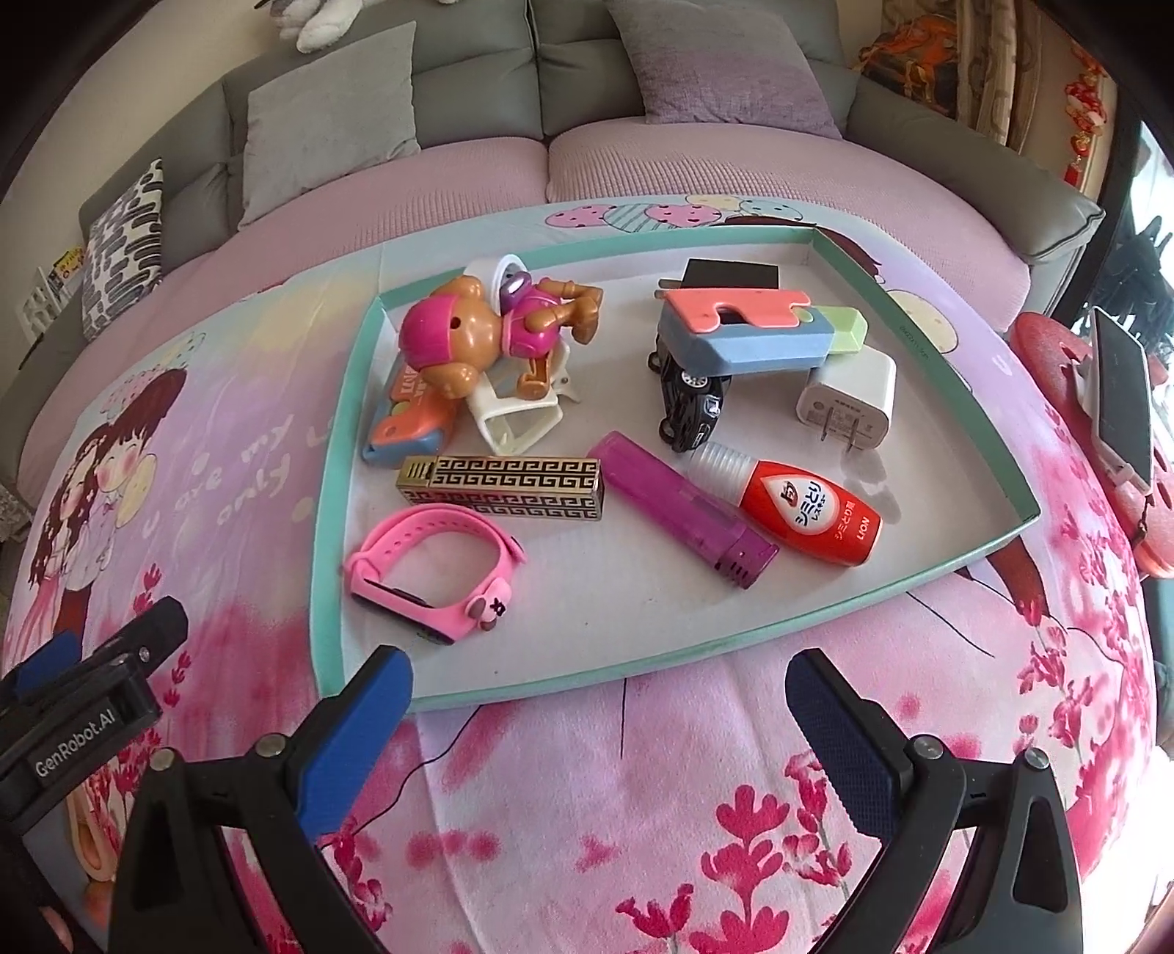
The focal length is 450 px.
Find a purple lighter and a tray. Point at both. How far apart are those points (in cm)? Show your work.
Purple lighter: pixel (662, 494), depth ≈ 16.4 cm
Tray: pixel (609, 597), depth ≈ 15.7 cm
Offset across the image ≈ 4.1 cm
Depth offset = 16.4 - 15.7 = 0.7 cm
Distance = sqrt(offset across the image^2 + depth offset^2) = sqrt(4.1^2 + 0.7^2) = 4.2 cm
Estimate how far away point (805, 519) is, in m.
0.146
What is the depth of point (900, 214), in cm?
39.1
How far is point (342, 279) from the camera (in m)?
0.306
